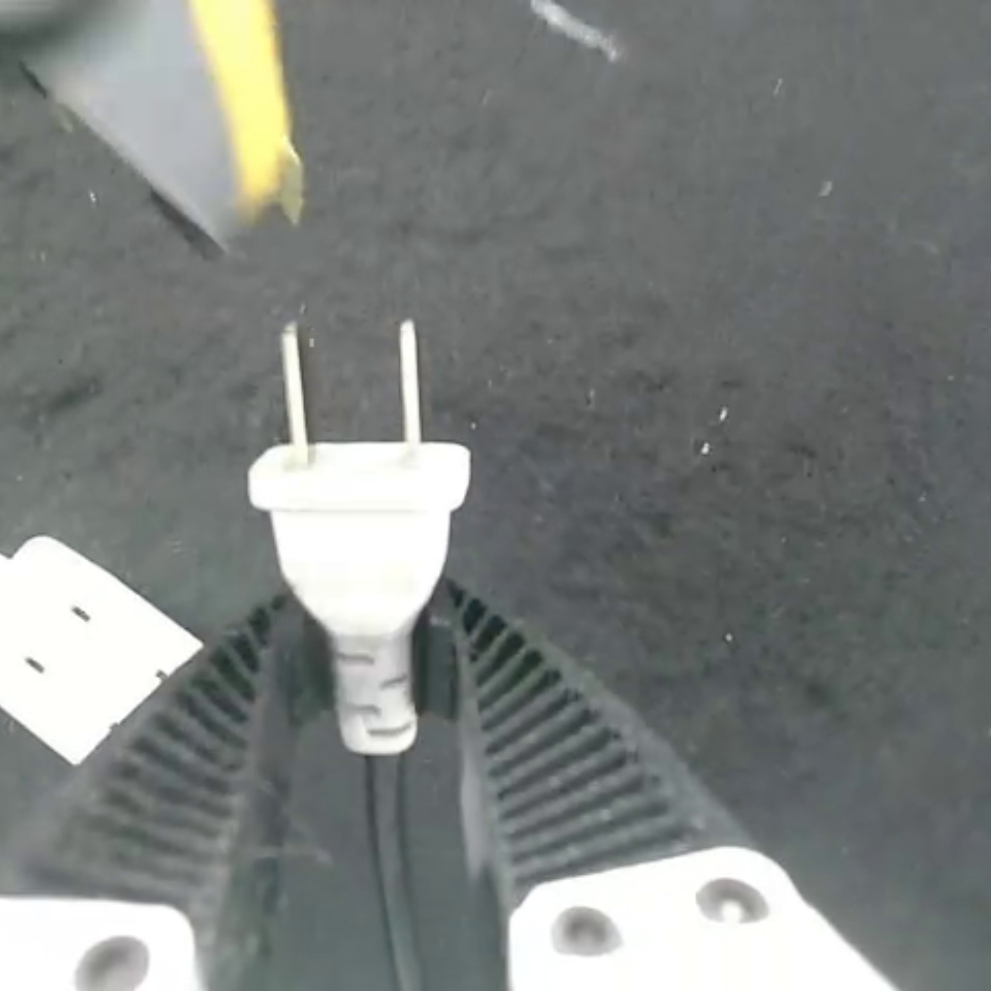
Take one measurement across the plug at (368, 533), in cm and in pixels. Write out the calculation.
Actual span ≈ 2.3 cm
Edges: (267, 512), (447, 550)
Span in the image = √((447 − 267)² + (550 − 512)²) = 184 px
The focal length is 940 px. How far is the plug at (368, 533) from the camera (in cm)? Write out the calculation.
Distance from the camera = focal length × actual span / span in the image = 940 × 2.3 / 184 = 11.8 cm
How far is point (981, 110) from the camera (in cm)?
27.0
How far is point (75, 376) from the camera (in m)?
0.218
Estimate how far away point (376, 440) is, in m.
0.216
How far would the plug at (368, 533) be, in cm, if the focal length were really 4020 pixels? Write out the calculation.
Distance from the camera = focal length × actual span / span in the image = 4020 × 2.3 / 184 = 50.2 cm
